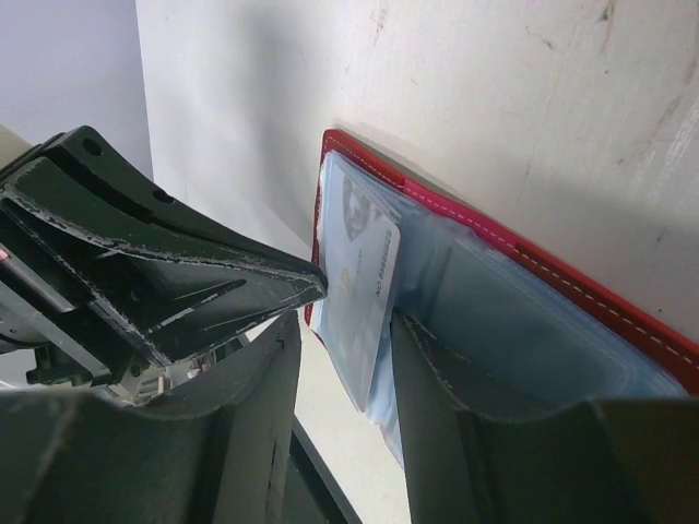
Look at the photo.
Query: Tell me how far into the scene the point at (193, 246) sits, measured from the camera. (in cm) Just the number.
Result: 17.1
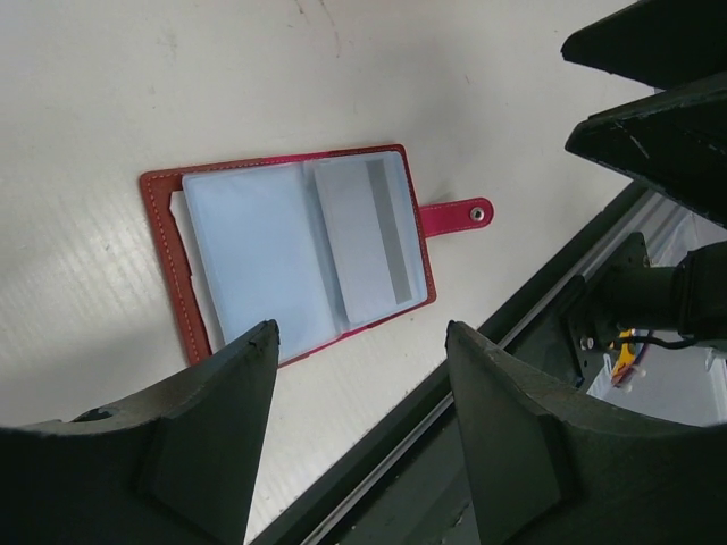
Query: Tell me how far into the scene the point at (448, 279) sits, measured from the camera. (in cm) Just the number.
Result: 31.1
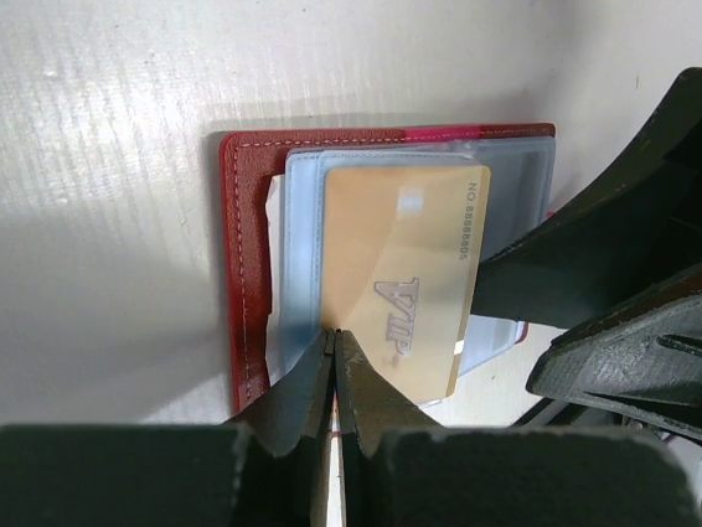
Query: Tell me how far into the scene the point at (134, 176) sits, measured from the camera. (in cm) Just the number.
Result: 10.8
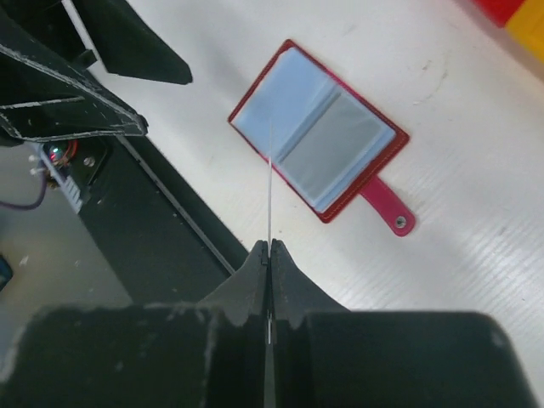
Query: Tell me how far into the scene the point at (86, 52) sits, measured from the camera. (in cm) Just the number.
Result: 23.9
